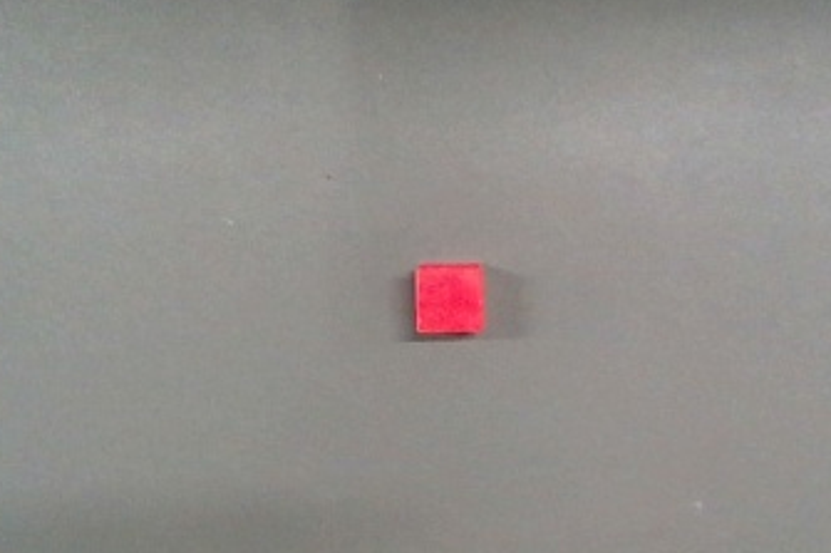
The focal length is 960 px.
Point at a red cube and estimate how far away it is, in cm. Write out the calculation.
Location: (450, 291)
Edge pixels: (450, 264), (450, 333)
Size in the image = 333 - 264 = 69 px
Physical size ≈ 4.0 cm
Distance = focal length * physical size / size in the image = 960 * 4.0 / 69 = 55.7 cm
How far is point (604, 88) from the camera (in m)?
0.550
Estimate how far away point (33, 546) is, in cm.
57.9
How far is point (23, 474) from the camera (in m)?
0.572
